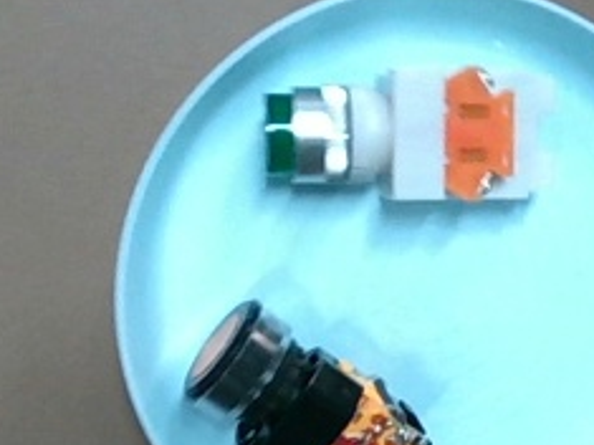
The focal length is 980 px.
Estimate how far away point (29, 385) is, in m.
0.29
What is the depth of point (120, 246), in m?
0.27
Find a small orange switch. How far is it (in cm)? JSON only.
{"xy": [478, 112], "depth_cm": 26.9}
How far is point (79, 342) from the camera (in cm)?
29.2
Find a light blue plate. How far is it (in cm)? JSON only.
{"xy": [544, 327], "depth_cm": 31.0}
